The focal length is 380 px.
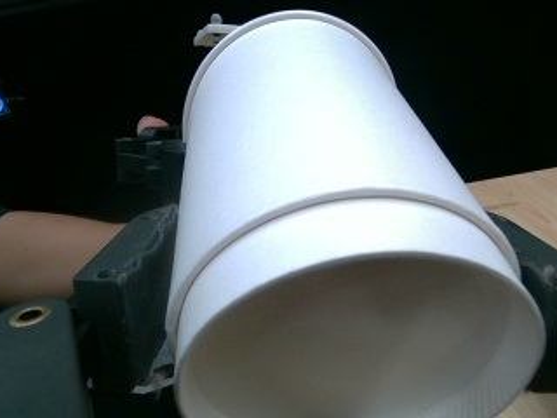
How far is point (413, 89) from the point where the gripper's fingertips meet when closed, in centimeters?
110.0

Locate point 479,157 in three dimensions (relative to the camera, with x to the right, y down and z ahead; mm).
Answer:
(643, -164, 1195)

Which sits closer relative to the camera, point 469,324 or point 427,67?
point 469,324

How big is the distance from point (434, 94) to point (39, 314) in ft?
3.93

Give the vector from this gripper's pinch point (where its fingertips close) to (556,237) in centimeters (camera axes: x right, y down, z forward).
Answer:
(29.3, 2.5, 29.3)

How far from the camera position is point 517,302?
0.06 metres

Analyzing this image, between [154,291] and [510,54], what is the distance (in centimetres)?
130.3

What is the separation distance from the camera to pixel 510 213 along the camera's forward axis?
0.46 metres

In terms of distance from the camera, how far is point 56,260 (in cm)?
36.9

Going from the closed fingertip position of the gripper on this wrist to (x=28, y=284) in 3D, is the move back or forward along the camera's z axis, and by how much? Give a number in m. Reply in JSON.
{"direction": "forward", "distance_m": 0.254}

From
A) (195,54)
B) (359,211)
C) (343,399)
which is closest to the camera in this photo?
(359,211)

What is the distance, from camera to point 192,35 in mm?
1014

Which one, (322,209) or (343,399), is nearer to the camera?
(322,209)

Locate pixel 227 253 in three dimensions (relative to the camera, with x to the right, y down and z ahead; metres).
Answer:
(-0.008, 0.007, 0.061)

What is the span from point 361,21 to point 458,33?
0.912 feet

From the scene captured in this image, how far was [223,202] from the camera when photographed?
0.07 metres

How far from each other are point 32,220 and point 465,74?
113.1 centimetres

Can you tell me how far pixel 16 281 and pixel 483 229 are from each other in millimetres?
422

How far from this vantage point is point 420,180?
63mm

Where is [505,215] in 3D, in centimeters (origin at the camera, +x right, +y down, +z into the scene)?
(28.0, 0.7, 45.9)

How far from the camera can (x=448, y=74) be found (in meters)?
1.08

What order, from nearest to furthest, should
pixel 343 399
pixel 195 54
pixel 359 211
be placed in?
pixel 359 211, pixel 343 399, pixel 195 54

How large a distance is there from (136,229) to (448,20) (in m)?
1.19

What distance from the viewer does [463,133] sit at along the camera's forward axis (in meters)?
1.16

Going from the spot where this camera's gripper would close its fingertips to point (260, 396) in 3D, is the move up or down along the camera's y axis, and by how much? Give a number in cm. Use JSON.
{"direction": "down", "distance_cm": 3.4}

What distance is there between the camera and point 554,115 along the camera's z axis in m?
1.16
